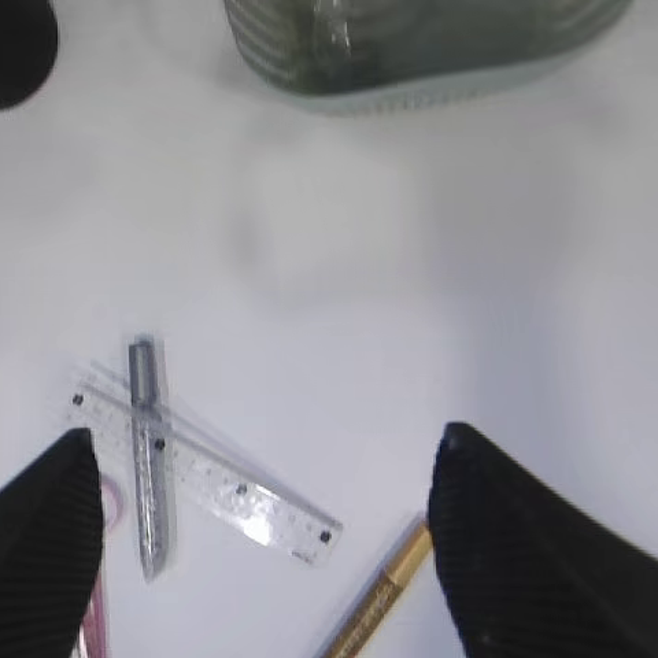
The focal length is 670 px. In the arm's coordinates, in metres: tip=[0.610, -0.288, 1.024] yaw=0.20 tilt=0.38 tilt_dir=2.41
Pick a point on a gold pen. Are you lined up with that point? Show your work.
Gold pen: at (405, 562)
Spot straight below the gripper: (357, 299)
Error right in the picture ≈ 0.027 m
Error up in the picture ≈ -0.129 m
Picture right, in the arm's axes = (cos(yaw), sin(yaw)) = (cos(0.20), sin(0.20)) = (0.980, 0.199)
Picture up, in the arm's axes = (-sin(yaw), cos(yaw)) = (-0.199, 0.980)
Move = error right · picture right + error up · picture up = 0.027 · (0.980, 0.199) + (-0.129) · (-0.199, 0.980) = (0.052, -0.121) m
Target = tip + move = (0.610, -0.288) + (0.052, -0.121) = (0.662, -0.409) m
Length of the move = √(0.052² + (-0.121)²) = 0.132 m
Lined up (within 0.02 m)? 0.132 ≥ 0.02, so no
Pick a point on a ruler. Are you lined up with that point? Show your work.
Ruler: at (276, 517)
Spot straight below the gripper: (357, 299)
Error right in the picture ≈ -0.041 m
Error up in the picture ≈ -0.116 m
Picture right, in the arm's axes = (cos(yaw), sin(yaw)) = (cos(0.20), sin(0.20)) = (0.980, 0.199)
Picture up, in the arm's axes = (-sin(yaw), cos(yaw)) = (-0.199, 0.980)
Move = error right · picture right + error up · picture up = -0.041 · (0.980, 0.199) + (-0.116) · (-0.199, 0.980) = (-0.017, -0.122) m
Target = tip + move = (0.610, -0.288) + (-0.017, -0.122) = (0.593, -0.410) m
Length of the move = √((-0.017)² + (-0.122)²) = 0.123 m
Lined up (within 0.02 m)? 0.123 ≥ 0.02, so no
